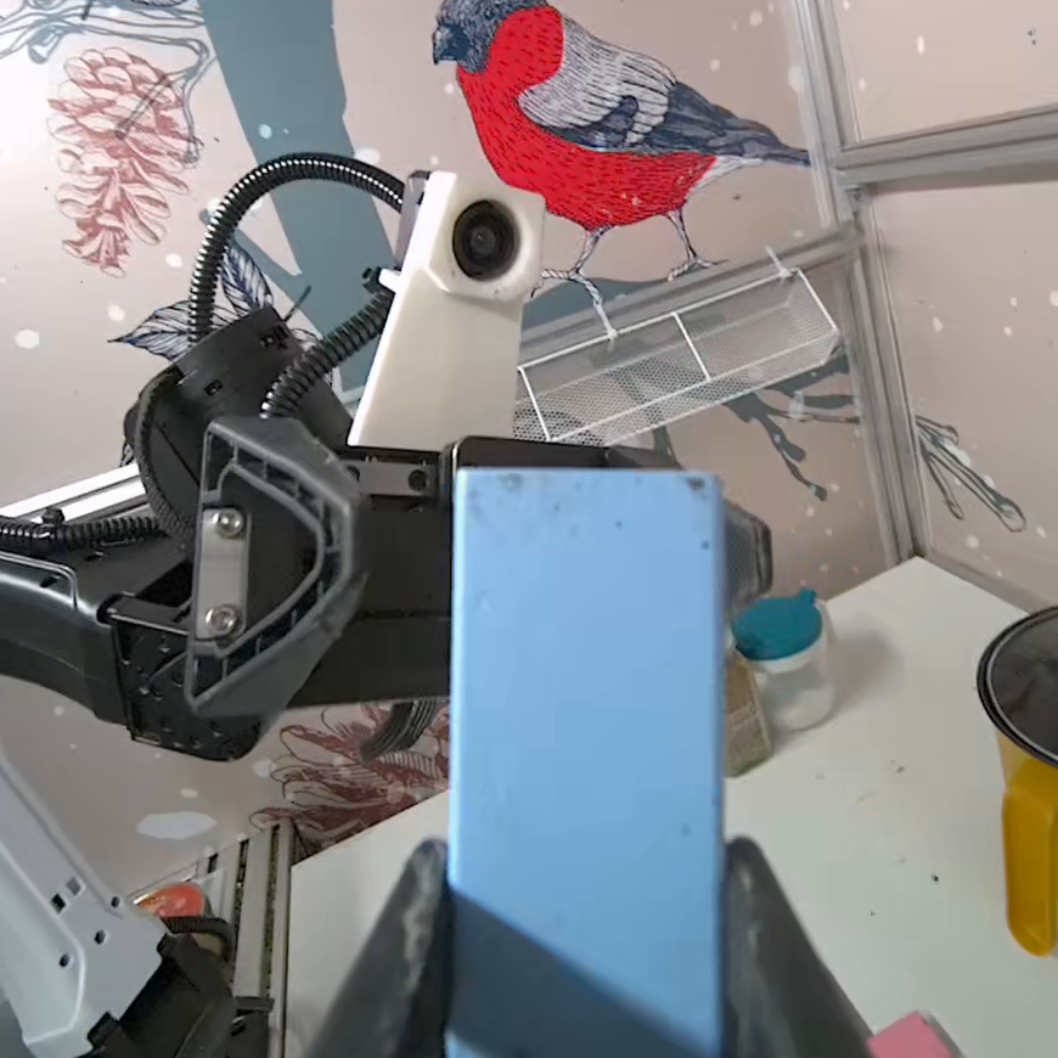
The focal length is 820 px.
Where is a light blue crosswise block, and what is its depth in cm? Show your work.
Location: (589, 553)
Endpoints: (451, 785), (721, 788)
Size in pixels = √((721 − 451)² + (788 − 785)²) = 270 px
Physical size ≈ 2.8 cm
Depth = focal length × physical size / size in pixels = 820 × 2.8 / 270 = 8.5 cm
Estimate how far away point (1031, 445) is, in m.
0.77
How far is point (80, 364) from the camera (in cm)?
69.2
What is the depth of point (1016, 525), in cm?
81.5
